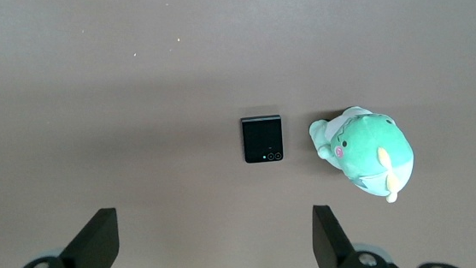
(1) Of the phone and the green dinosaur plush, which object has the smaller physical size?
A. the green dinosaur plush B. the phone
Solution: B.
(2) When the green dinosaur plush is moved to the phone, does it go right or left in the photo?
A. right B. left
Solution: B.
